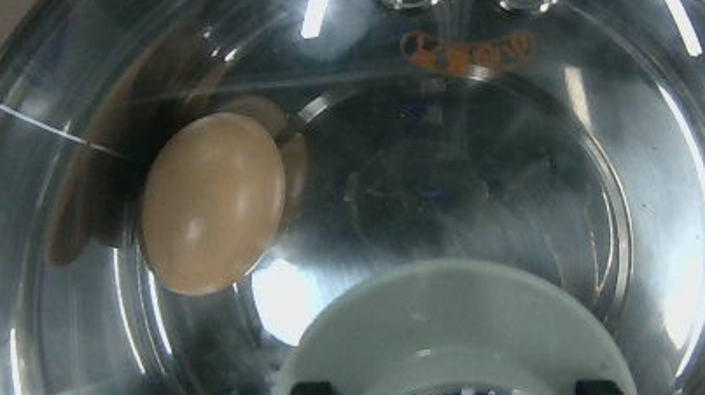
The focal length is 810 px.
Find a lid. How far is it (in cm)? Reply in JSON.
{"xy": [630, 97], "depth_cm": 24.6}
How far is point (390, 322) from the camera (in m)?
0.146
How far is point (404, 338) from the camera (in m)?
0.143
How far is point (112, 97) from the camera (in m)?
0.195
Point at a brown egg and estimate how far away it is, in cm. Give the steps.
Pixel: (210, 207)
Opposite edges: (194, 294), (230, 114)
Size in pixels = √((230 - 194)² + (294 - 114)²) = 184 px
Physical size ≈ 5.5 cm
Depth = focal length · physical size / size in pixels = 810 · 5.5 / 184 = 24.2 cm
